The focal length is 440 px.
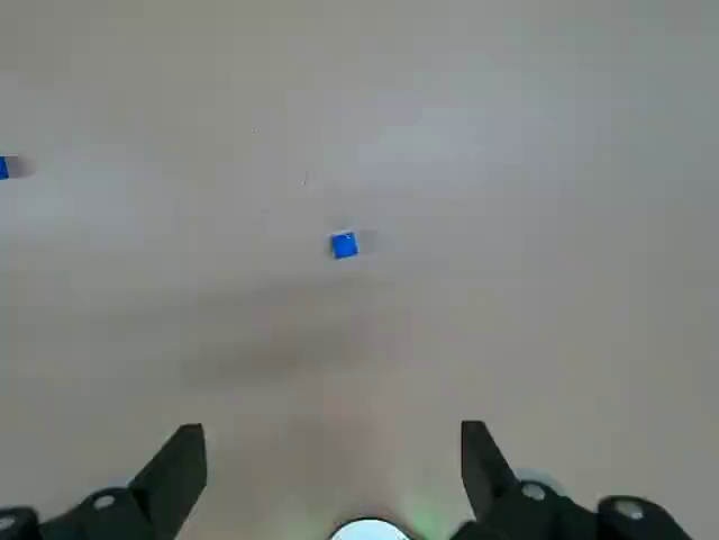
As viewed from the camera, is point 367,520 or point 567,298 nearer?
point 567,298

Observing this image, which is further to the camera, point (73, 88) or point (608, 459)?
point (608, 459)

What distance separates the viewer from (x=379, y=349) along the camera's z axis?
2.232 feet

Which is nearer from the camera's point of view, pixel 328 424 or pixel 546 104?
pixel 546 104

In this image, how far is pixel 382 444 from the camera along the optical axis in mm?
706

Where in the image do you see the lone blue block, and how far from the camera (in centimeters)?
(344, 244), 63.3 centimeters

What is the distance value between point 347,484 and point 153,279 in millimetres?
454

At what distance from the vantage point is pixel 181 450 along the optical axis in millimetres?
123

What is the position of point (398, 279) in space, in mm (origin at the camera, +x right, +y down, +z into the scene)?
(57, 12, 662)

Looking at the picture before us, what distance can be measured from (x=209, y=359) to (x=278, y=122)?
1.238ft

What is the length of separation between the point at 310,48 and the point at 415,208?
26.9 cm

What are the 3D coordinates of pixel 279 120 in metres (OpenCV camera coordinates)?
(-0.118, -0.217, 0.625)

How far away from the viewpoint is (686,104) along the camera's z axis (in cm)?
61.5

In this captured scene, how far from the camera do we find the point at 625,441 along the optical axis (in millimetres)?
699

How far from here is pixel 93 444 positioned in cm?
70.3

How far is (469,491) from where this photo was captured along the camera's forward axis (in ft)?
0.41

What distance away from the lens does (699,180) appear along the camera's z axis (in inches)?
24.89

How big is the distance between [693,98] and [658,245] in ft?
0.69
